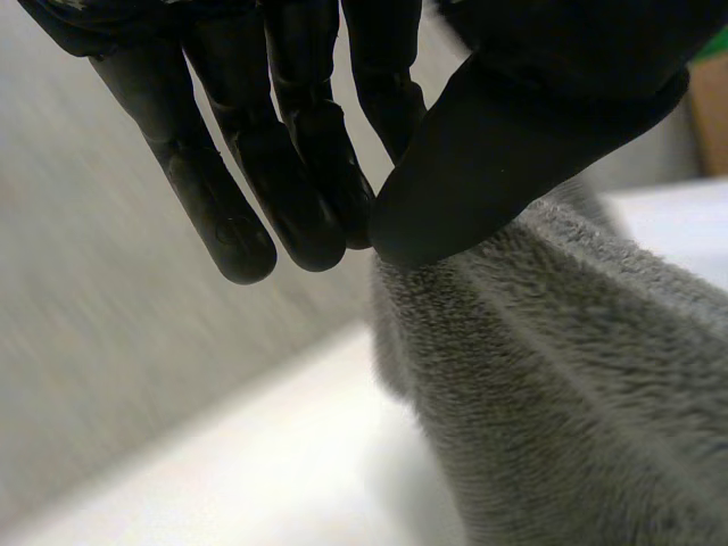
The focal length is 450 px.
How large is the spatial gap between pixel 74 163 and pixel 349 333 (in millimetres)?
471

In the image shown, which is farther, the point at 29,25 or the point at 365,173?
the point at 365,173

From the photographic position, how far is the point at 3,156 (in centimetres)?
55.3

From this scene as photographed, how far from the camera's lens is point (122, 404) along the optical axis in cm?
61.6

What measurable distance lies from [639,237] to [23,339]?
864 millimetres

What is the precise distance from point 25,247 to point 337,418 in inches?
17.77

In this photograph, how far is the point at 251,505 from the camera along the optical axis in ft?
1.437

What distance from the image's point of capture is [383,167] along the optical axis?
787 mm

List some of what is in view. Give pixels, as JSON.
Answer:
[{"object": "towel", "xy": [569, 364]}]

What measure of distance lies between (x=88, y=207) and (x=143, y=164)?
0.307ft

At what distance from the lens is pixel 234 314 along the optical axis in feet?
2.234

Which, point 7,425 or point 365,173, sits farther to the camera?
point 365,173

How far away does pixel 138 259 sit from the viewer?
24.47 inches

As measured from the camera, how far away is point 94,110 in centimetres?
59.5

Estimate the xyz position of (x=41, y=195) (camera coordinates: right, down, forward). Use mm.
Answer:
(-417, -106, 571)

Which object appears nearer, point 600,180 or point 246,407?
point 246,407

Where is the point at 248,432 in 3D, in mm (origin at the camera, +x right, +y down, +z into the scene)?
(-152, 204, 582)

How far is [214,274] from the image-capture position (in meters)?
0.666
